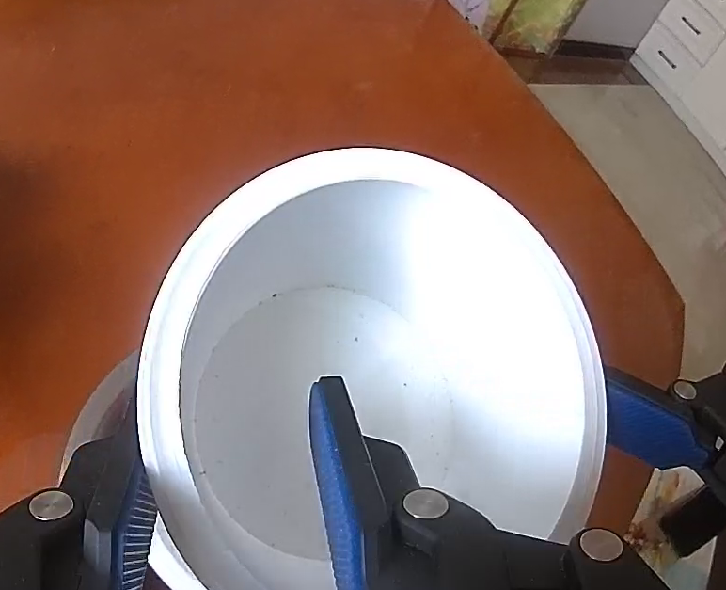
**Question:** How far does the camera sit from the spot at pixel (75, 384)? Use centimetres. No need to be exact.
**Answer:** 23 centimetres

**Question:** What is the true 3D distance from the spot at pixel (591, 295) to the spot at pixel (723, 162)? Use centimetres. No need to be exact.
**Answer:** 294 centimetres

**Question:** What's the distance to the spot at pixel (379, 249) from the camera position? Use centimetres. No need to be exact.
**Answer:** 15 centimetres

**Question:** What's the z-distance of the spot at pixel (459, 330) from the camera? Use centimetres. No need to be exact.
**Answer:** 16 centimetres

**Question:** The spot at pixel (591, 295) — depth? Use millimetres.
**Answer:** 388 millimetres

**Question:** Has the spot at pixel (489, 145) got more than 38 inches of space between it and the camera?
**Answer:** No

